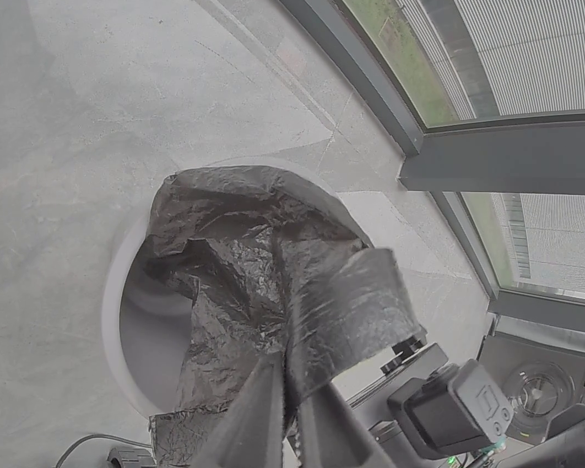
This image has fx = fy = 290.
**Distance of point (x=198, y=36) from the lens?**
0.358 metres.

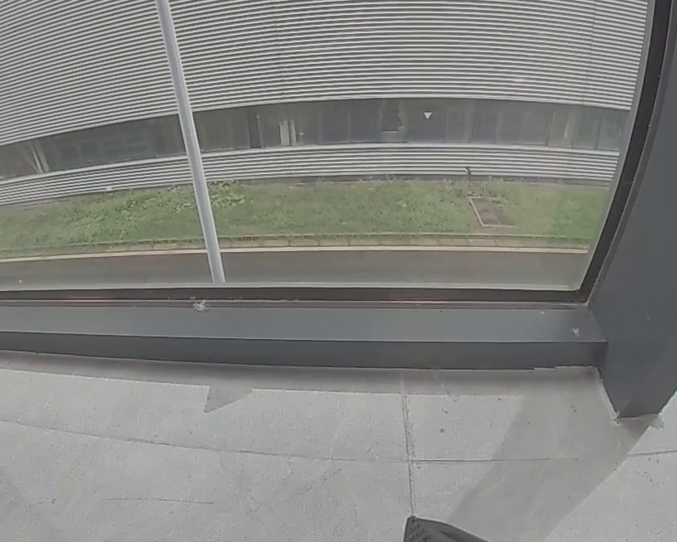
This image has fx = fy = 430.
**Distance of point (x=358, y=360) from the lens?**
0.513 metres.

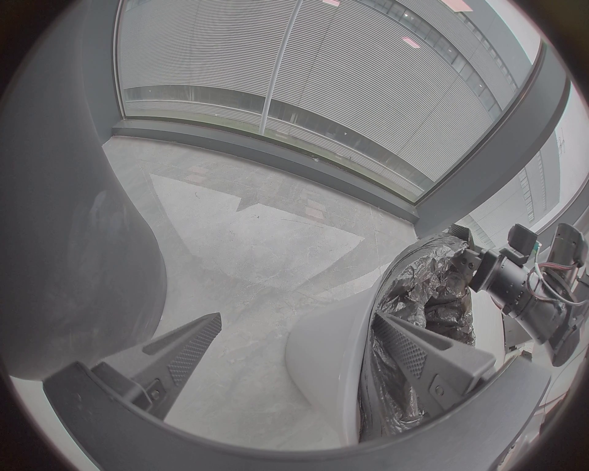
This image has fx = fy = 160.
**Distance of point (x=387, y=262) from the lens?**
0.454 metres.

